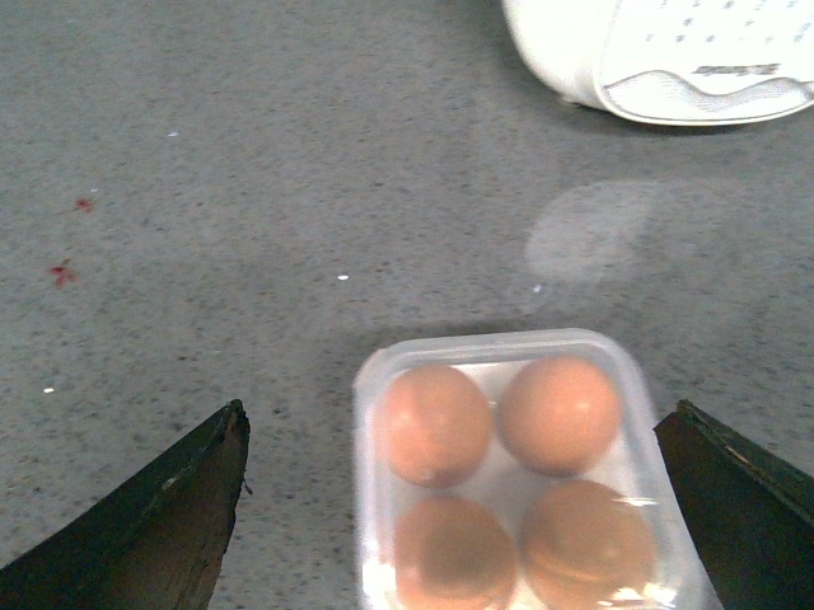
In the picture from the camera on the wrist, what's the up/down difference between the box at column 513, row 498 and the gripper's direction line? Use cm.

6.7 centimeters down

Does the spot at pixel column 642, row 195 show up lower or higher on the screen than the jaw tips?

Higher

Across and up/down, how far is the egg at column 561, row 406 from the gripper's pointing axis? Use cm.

4.2 centimeters right, 3.9 centimeters down

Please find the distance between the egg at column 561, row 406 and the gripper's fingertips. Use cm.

About 7.6 centimeters

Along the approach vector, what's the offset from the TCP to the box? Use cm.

About 3.6 centimeters

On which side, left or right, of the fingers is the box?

Right

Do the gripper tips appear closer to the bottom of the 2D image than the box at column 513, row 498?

No

